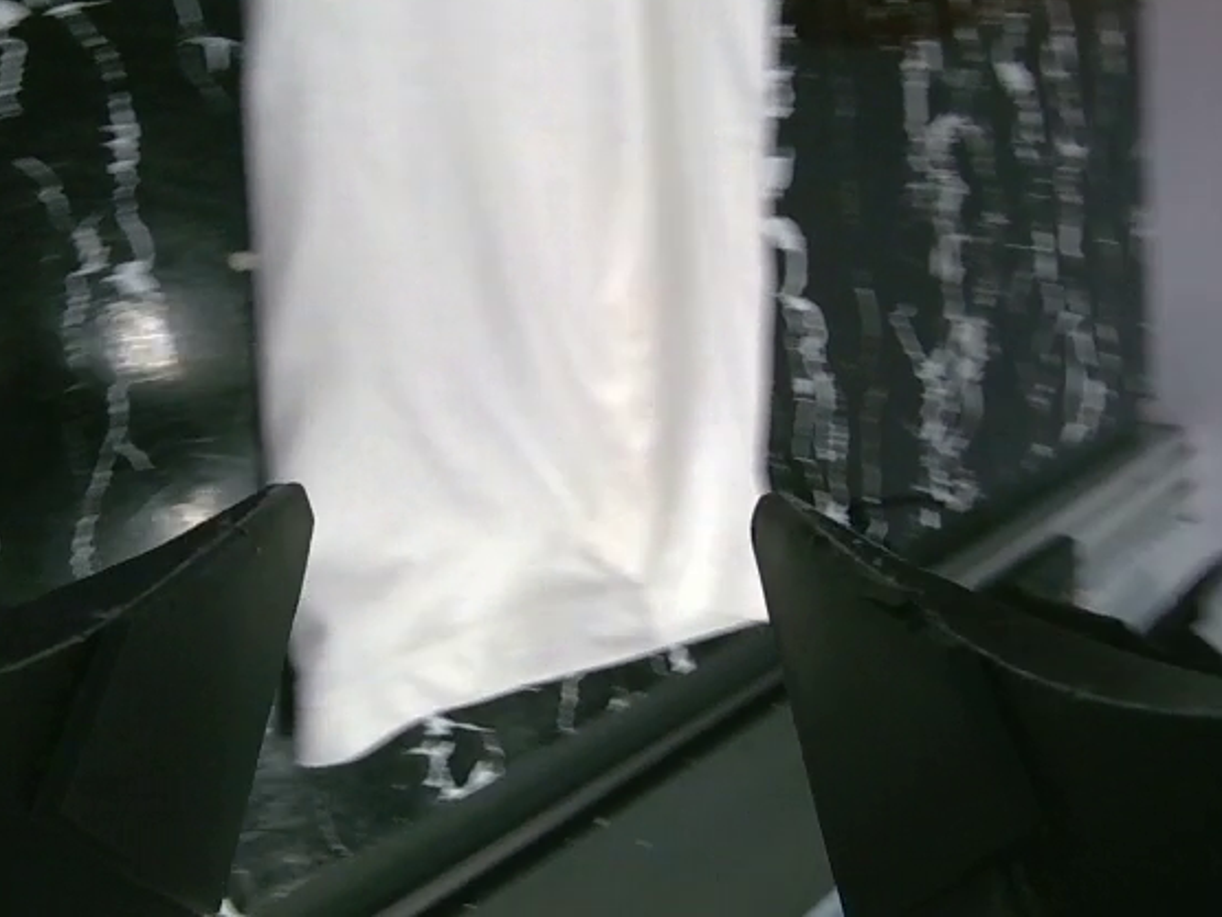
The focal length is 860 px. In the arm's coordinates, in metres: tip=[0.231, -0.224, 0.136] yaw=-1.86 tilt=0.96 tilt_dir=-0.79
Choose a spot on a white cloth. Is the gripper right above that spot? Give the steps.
White cloth: at (506, 91)
Going straight down, the gripper lands at: (288, 435)
Gap right in the image: about 0.071 m
Gap up in the image: about 0.112 m
Image right, in the arm's axes = (cos(yaw), sin(yaw)) = (cos(-1.86), sin(-1.86)) = (-0.285, -0.958)
Image up, in the arm's axes = (-sin(yaw), cos(yaw)) = (0.958, -0.285)
Move = gap right * image right + gap up * image up = 0.071 * (-0.285, -0.958) + 0.112 * (0.958, -0.285) = (0.087, -0.100) m
New position = tip + move = (0.231, -0.224) + (0.087, -0.100) = (0.318, -0.324) m
Length of the move = sqrt(0.087^2 + (-0.100)^2) = 0.133 m
Lined up (within 0.02 m)? 0.133 >= 0.02, so no
